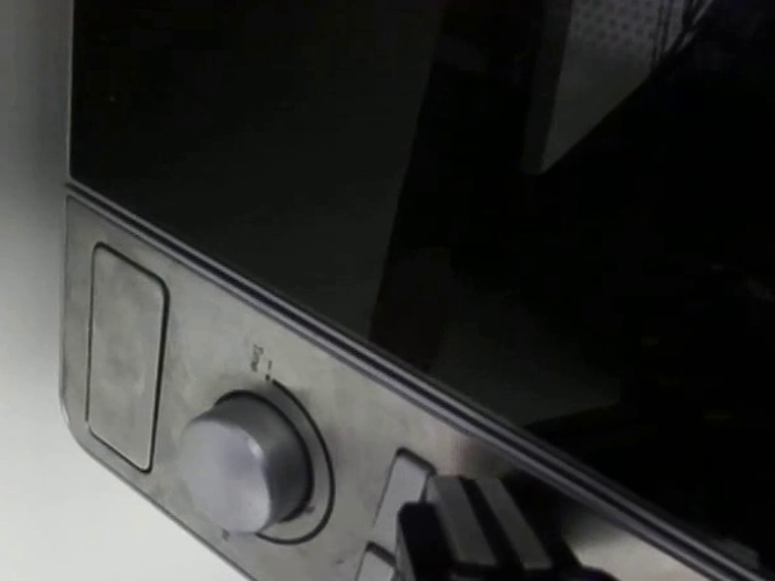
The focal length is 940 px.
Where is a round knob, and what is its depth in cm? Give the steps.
Pixel: (244, 458)
Edge pixels: (215, 406), (274, 524)
Apparent span = sqrt((274 - 215)**2 + (524 - 406)**2) = 132 px
True span ~ 3.0 cm
Depth = focal length * true span / apparent span = 940 * 3.0 / 132 = 21.4 cm
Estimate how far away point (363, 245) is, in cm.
17.7
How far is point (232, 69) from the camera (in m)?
0.182
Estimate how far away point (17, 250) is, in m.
0.248
